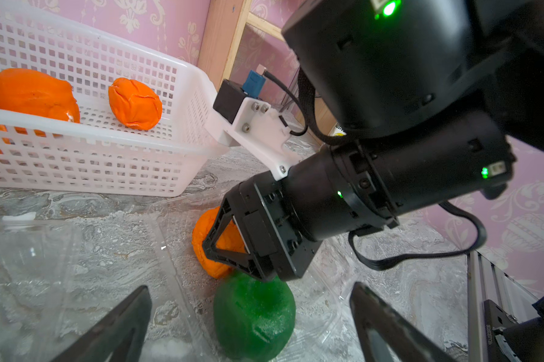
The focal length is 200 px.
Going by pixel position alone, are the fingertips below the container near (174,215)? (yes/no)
Yes.
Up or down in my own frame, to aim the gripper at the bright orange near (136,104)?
Move the gripper up.
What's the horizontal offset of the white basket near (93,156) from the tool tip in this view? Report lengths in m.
0.145 metres left, approximately.
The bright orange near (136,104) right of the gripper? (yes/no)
no
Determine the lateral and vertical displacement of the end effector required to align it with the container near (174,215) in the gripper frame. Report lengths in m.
Shift 0.099 metres left and 0.070 metres down.
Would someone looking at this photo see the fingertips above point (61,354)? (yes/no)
Yes.
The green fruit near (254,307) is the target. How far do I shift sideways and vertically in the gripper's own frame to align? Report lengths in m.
You'd move 0.002 metres right and 0.063 metres down.
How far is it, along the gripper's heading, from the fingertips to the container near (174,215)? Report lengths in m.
0.150 metres from the fingertips.
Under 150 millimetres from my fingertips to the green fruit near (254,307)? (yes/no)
yes
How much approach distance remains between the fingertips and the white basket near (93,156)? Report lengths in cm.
11.3 centimetres in the pointing direction.
